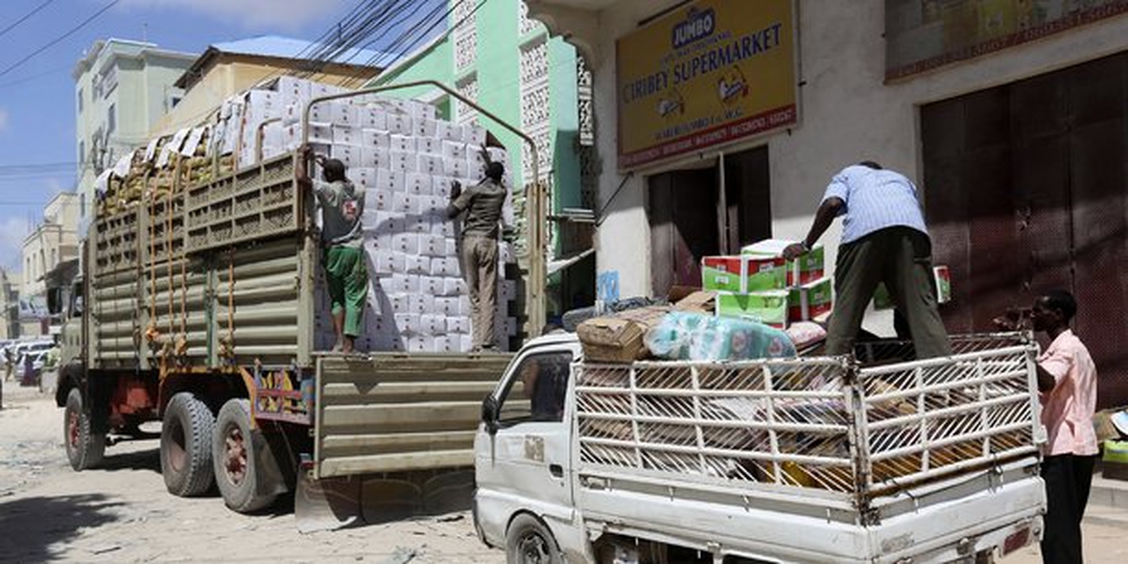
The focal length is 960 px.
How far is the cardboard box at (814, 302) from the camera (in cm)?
548.4
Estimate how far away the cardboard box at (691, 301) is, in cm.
549.8
